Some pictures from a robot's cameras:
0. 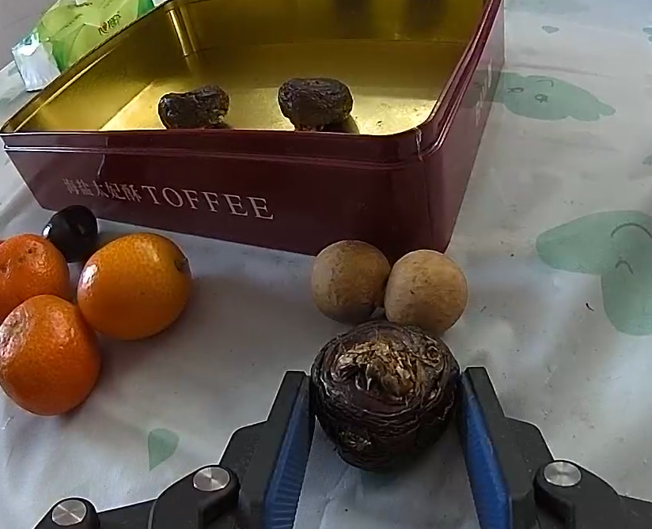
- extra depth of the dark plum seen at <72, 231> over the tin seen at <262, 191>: 3.5 cm
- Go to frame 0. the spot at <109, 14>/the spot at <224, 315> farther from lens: the spot at <109, 14>
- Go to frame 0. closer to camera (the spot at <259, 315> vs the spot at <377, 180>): the spot at <377, 180>
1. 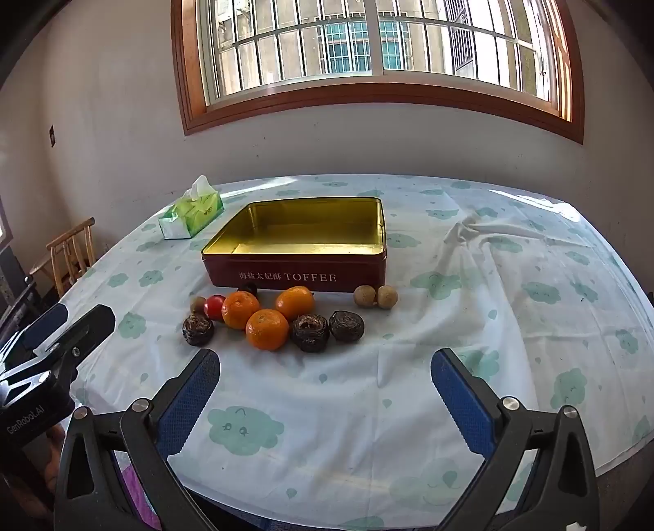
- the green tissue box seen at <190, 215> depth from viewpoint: 44.9 cm
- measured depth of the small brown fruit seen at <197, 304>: 27.0 cm
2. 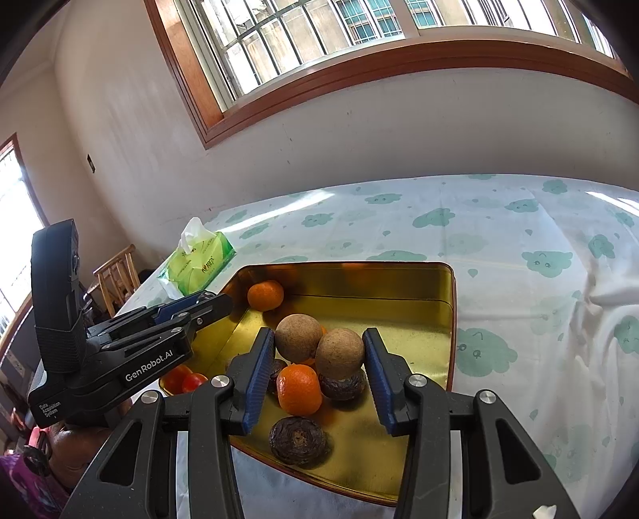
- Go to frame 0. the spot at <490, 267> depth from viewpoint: 14.7 cm
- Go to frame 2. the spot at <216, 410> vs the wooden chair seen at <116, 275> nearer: the spot at <216, 410>
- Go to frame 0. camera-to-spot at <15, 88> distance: 45.6 cm
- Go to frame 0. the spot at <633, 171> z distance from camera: 16.0 cm
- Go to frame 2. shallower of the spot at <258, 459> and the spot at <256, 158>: the spot at <258, 459>
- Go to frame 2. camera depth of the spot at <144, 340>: 11.7 cm
